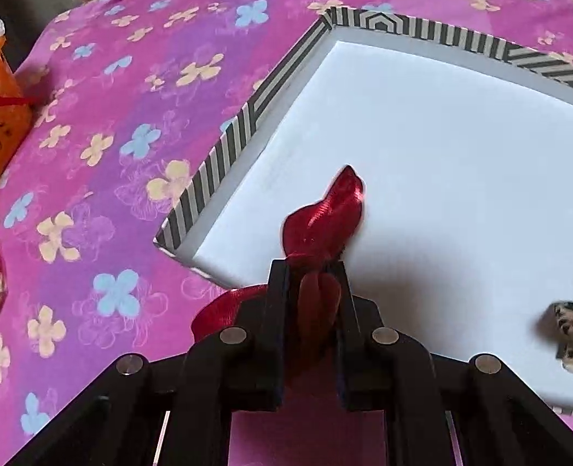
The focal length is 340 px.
Question: Depth to the pink flowered cloth near (135, 97), please. Tell me briefly.
Answer: 28.5 centimeters, roughly.

Question: How much farther from the camera is pixel (271, 239) than pixel (266, 387)? Tell me briefly.
Answer: It's 11.7 centimeters deeper.

Question: What's the depth of the striped box near (223, 158) in this frame? Tell me briefly.
Answer: I'd say 18.9 centimeters.

